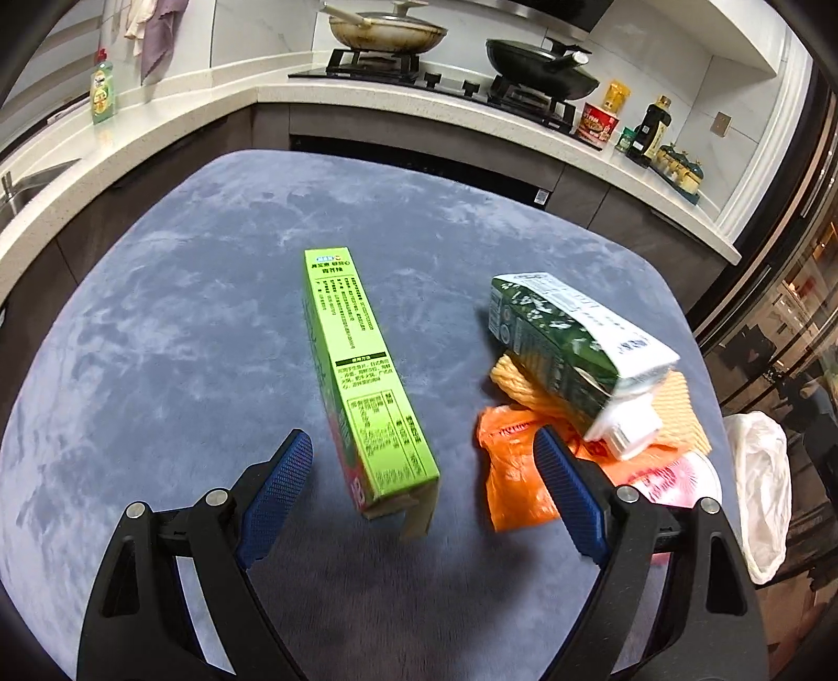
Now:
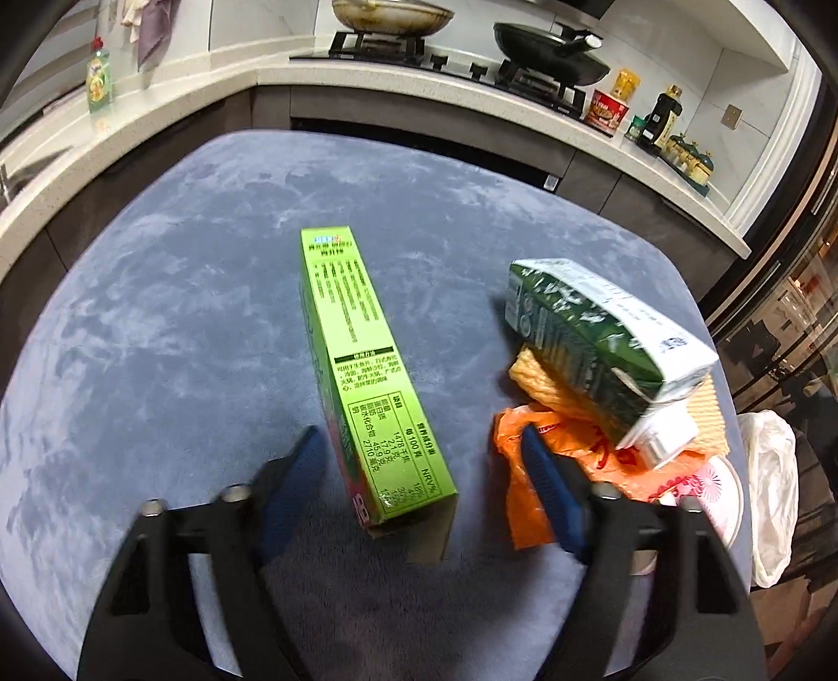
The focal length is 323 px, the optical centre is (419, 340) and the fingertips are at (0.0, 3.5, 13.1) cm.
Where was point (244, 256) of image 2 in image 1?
[251, 272]
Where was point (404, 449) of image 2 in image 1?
[394, 437]
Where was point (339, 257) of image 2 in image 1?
[338, 275]
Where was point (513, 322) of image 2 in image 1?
[495, 332]
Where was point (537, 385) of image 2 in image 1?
[514, 386]
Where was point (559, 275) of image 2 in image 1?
[534, 288]
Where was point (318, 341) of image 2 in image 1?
[320, 348]
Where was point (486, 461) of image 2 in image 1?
[469, 454]
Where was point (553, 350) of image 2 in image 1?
[528, 355]
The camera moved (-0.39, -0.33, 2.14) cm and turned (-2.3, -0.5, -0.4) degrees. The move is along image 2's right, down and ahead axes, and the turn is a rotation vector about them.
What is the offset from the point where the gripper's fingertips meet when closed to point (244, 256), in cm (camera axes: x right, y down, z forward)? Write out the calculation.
Match in image 1: (251, 272)
Lens distortion: too large to triangulate
Depth ~ 19.2 cm
Right of the camera ~ -12.0 cm
Down from the camera ~ -5.8 cm
From the fingertips = (right, down, depth) - fingertips = (-12.0, -5.8, 19.2) - (0.0, 3.5, 13.1) = (-12.0, -9.3, 6.1) cm
Would closing now pinch that exact spot? no
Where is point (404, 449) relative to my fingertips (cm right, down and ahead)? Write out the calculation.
Match in image 1: (394, 437)
Lens distortion: small
Without the rotation = (394, 437) rotated by (2.3, 0.5, 0.4) degrees = (396, 423)
Parallax in y = 423 - 449 = -26 px
Pixels from centre = 423 - 340 = 83 px
Depth = (focal length * move down - pixels from centre * move ahead) / parallax = (323 * (-0.33) - 83 * 2.14) / (-26) = (-106.59 - 177.62) / (-26) = -284.21 / (-26) = 10.9 cm
Right of the camera = (x - centre x) * depth / focal length = (404 - 419) * 10.9 / 323 = -0.5 cm
Down from the camera = (y - centre y) * depth / focal length = (449 - 340) * 10.9 / 323 = 3.7 cm
From the fingertips = (right, down, depth) - fingertips = (-0.5, 3.7, 10.9) - (0.0, 3.5, 13.1) = (-0.5, 0.2, -2.2) cm
Would closing now pinch that exact spot? yes
